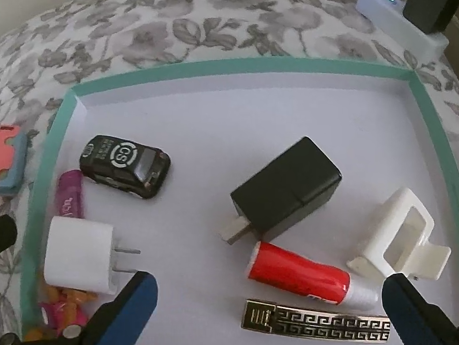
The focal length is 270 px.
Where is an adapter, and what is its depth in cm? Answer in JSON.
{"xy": [300, 180], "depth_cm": 13.1}
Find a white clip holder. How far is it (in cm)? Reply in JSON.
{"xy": [398, 246], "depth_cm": 14.1}
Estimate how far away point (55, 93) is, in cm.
20.9
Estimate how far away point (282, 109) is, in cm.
19.5
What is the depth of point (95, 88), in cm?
17.9
